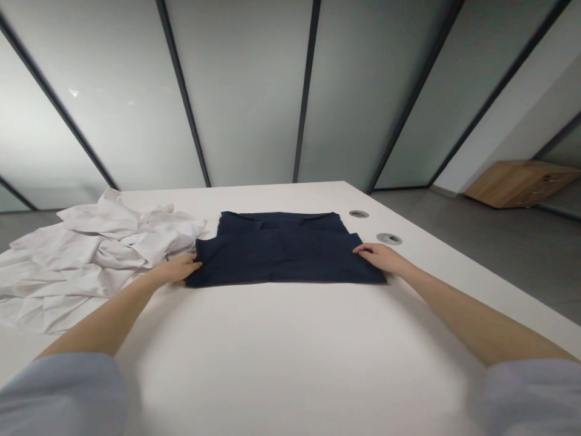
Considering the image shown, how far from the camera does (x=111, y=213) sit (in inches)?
16.61

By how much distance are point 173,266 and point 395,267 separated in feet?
1.491

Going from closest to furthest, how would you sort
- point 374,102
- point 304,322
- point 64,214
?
point 304,322, point 64,214, point 374,102

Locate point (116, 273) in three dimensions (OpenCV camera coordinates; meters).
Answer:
(-0.392, 0.166, 0.366)

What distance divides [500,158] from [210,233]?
3.120 m

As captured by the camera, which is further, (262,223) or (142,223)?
(262,223)

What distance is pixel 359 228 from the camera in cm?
66.2

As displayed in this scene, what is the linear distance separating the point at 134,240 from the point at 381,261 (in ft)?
1.815

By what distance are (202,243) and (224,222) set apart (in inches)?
5.76

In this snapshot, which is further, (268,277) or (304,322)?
(268,277)

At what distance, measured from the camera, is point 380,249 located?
1.543ft

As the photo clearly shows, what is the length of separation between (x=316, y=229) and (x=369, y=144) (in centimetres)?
185.3

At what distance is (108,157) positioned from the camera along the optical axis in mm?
1668

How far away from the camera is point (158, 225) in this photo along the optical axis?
0.472m

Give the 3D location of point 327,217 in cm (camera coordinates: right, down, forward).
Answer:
(12.4, -0.1, 69.5)

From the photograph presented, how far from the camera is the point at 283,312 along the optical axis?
13.69 inches

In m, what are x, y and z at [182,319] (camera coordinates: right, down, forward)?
(-0.198, 0.245, 0.313)

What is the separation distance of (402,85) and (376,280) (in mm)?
2124

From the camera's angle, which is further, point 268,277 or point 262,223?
point 262,223

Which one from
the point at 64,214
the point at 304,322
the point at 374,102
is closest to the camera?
the point at 304,322

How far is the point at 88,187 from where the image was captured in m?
1.683

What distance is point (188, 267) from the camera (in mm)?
366

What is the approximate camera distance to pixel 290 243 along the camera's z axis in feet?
1.759
